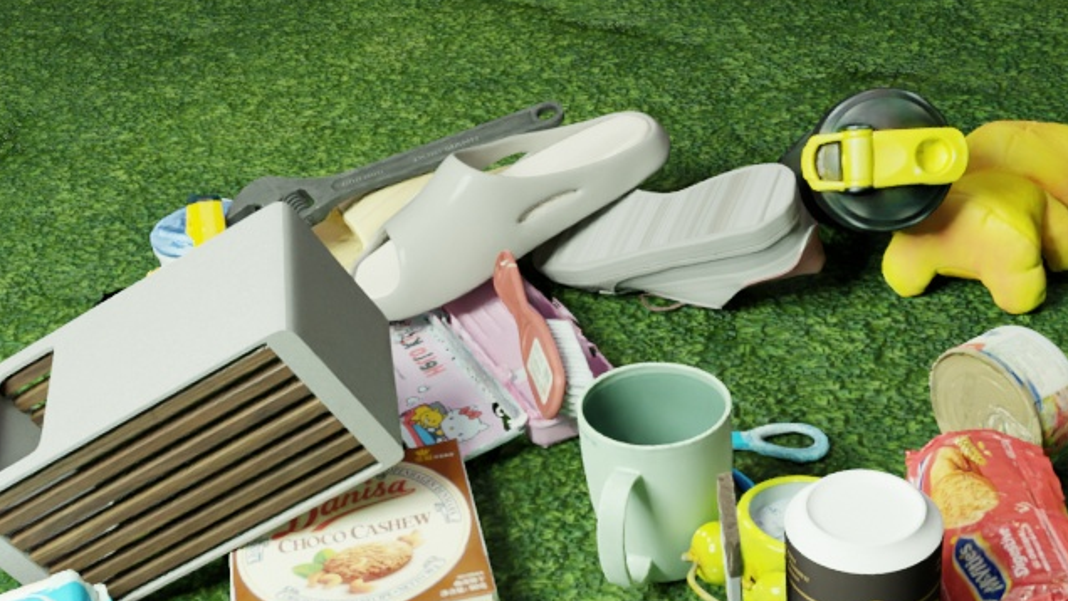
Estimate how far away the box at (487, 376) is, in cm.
105.0
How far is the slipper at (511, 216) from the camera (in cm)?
110.9
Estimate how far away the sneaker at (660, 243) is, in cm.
110.5
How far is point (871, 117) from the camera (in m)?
1.029
